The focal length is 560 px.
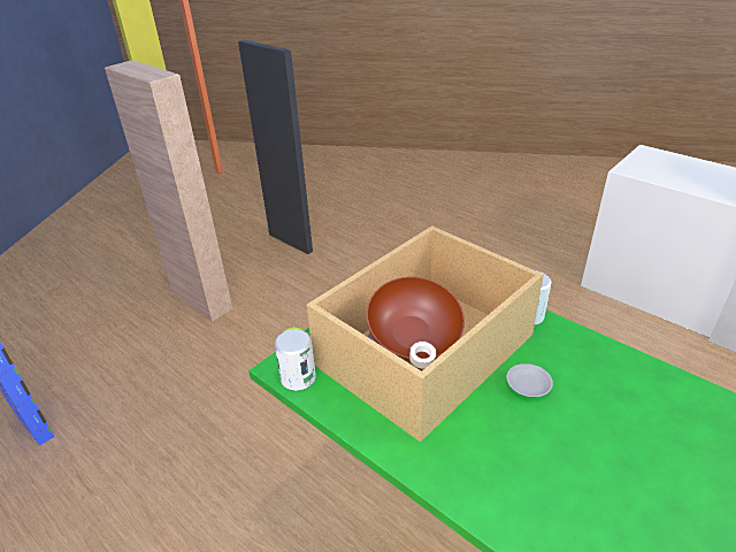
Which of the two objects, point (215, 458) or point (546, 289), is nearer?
point (546, 289)

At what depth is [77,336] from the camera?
2500mm

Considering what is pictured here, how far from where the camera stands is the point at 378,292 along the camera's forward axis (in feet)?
3.83

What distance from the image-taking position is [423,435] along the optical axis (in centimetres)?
105.0

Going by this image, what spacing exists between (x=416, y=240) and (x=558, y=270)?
169.3 centimetres

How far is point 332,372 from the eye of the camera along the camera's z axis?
3.853 ft

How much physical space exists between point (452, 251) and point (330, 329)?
388 millimetres

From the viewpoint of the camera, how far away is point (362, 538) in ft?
5.60

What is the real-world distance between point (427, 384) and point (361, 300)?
0.32 metres

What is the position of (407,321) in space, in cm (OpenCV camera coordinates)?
(8.4, 9.7, 119.0)

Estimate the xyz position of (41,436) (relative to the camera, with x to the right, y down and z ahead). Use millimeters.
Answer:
(-1172, 577, 2012)

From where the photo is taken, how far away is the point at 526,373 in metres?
1.18

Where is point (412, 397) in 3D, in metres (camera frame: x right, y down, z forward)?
(0.079, 0.217, 1.000)

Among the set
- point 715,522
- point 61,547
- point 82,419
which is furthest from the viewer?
point 82,419

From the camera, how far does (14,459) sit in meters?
1.98

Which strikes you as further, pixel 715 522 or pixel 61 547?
pixel 61 547

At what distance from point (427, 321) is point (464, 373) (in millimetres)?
160

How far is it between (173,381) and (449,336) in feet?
4.90

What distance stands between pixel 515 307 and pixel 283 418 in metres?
1.23

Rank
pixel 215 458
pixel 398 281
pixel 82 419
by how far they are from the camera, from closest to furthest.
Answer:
pixel 398 281
pixel 215 458
pixel 82 419

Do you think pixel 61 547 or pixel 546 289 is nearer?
pixel 546 289

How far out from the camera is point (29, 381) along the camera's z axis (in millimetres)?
2287

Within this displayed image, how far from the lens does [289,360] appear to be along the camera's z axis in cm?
110.8
